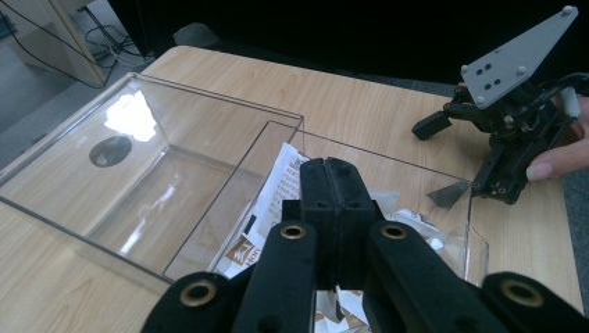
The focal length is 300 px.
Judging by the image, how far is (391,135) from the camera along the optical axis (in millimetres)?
379

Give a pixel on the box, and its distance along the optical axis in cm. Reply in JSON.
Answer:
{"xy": [131, 167], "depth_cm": 35.5}

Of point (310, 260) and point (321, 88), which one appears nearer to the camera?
point (310, 260)

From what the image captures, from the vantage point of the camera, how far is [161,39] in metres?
1.32

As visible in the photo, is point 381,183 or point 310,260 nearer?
point 310,260

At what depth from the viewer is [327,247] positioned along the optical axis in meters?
0.08

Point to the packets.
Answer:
[282, 182]

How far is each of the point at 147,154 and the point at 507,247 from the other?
40.1 centimetres

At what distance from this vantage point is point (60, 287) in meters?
0.28

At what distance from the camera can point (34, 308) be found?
0.876 feet

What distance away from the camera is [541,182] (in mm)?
328

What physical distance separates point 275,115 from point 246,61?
280 millimetres

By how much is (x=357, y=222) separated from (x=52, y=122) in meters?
1.66

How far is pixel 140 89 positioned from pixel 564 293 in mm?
435

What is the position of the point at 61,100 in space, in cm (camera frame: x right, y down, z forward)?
(-110.0, -31.3, 141.1)

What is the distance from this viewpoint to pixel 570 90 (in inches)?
10.00

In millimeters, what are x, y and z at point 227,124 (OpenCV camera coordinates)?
(-66, -42, 295)

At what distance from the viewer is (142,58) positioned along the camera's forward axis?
157.3 cm

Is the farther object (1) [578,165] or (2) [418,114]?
(2) [418,114]
